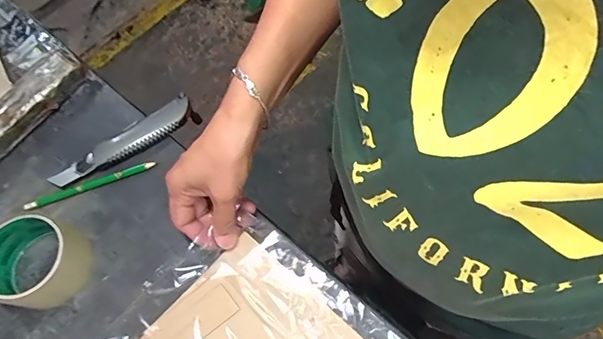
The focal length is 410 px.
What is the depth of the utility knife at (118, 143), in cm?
48.3
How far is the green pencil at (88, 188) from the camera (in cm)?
47.0
